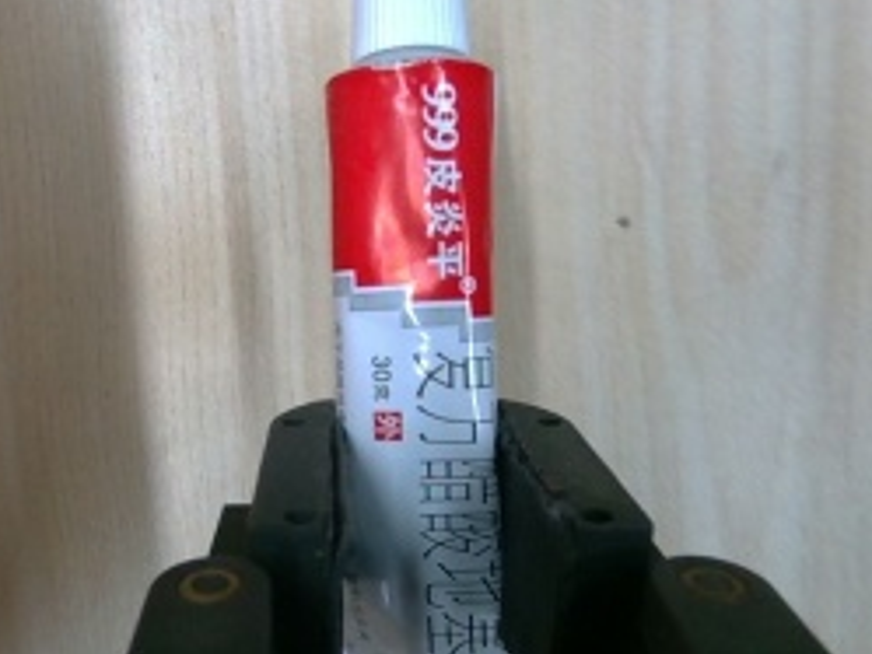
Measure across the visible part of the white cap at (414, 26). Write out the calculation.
Real span ≈ 1.1 cm
Edge pixels: (355, 26), (464, 26)
Span in the image = 464 - 355 = 109 px
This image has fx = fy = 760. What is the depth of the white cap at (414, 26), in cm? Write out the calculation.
Distance from the camera = focal length * real span / span in the image = 760 * 1.1 / 109 = 7.7 cm
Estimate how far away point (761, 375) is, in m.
0.13
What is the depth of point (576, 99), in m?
0.12
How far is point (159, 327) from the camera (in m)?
0.13
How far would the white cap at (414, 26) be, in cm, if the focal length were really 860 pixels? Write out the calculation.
Distance from the camera = focal length * real span / span in the image = 860 * 1.1 / 109 = 8.7 cm
